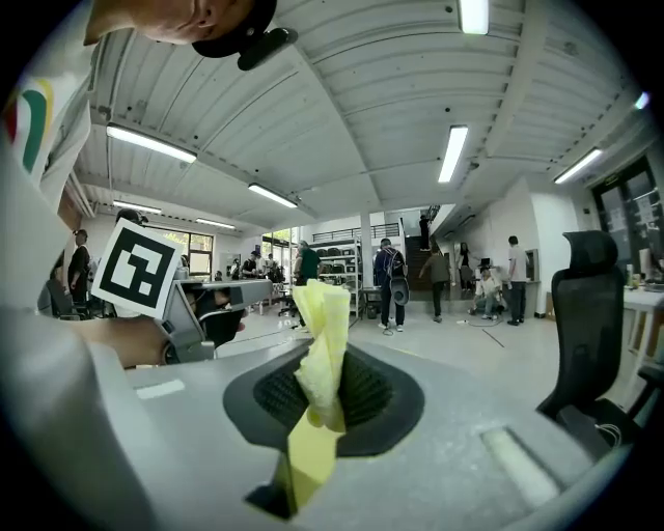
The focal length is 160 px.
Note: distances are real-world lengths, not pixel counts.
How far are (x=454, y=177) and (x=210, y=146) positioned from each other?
4391 mm

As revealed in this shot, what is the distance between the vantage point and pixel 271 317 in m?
3.400

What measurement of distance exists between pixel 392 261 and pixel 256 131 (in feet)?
9.221

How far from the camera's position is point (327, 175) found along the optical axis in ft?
9.000

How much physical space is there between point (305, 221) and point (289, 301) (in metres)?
2.428

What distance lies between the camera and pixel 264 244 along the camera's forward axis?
5.144 meters

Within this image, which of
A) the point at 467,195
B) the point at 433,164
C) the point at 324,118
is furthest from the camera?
the point at 467,195

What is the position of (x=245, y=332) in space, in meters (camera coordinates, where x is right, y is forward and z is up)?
(-1.500, 2.454, -1.268)

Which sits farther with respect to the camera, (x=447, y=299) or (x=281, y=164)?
(x=447, y=299)

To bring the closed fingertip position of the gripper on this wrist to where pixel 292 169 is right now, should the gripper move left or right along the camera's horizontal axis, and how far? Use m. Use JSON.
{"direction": "left", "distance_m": 0.654}

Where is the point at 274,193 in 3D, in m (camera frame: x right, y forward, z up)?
(-1.004, 2.635, 1.248)

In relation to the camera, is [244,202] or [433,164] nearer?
[433,164]

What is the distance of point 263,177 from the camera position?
104.31 inches

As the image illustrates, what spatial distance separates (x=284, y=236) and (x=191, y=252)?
136.46 inches

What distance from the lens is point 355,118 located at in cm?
148.4

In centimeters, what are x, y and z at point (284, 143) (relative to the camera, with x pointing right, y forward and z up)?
(-63.2, 186.3, 167.7)

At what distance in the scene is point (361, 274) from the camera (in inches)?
150.13

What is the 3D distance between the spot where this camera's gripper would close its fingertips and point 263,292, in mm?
107

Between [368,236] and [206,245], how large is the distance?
220.98 inches

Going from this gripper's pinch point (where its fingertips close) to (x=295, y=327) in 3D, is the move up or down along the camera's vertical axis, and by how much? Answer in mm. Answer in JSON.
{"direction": "down", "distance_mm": 1220}

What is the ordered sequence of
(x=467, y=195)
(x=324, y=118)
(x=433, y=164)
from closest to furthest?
(x=324, y=118)
(x=433, y=164)
(x=467, y=195)

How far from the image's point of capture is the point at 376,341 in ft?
7.053

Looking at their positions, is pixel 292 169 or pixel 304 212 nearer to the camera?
pixel 292 169

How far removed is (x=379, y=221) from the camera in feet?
20.158

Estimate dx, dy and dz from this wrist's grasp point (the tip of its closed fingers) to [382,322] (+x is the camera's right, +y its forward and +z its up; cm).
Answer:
(98.6, 259.1, -106.8)

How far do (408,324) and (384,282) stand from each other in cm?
103.1

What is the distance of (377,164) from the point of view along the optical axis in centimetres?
239.4
